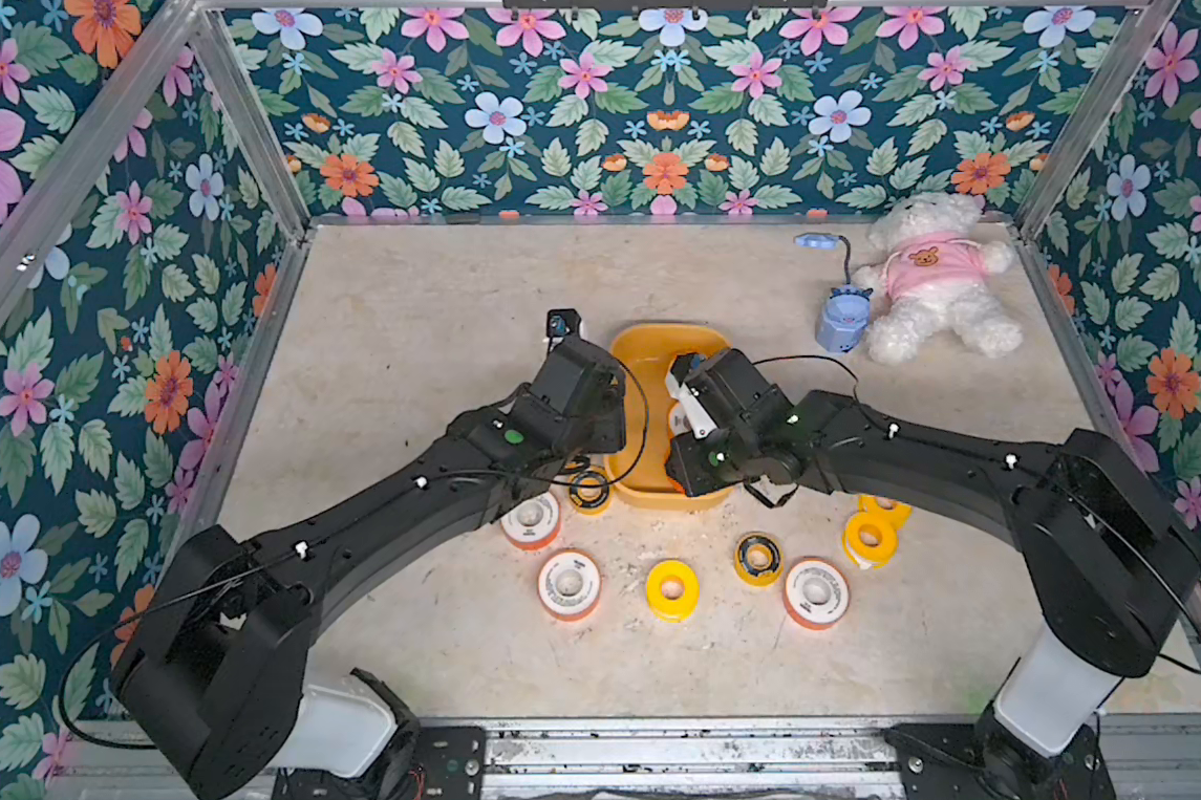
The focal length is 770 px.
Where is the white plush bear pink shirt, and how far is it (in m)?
(931, 269), 1.051 m
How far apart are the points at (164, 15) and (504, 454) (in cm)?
71.5
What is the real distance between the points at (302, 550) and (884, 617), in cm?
64.8
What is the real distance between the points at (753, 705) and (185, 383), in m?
0.79
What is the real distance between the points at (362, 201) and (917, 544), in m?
0.95
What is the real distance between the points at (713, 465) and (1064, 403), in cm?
55.4
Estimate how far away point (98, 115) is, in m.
0.79
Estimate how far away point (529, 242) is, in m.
1.20
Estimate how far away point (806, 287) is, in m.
1.15
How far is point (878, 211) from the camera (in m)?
1.24
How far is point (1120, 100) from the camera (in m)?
1.05
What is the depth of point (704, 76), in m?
1.07
